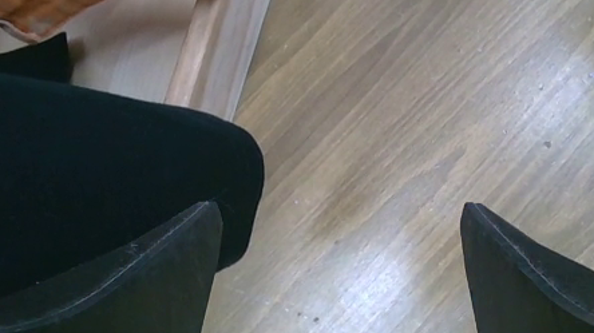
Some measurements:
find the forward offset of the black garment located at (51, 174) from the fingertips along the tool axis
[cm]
1.1 centimeters
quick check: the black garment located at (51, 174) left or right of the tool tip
left
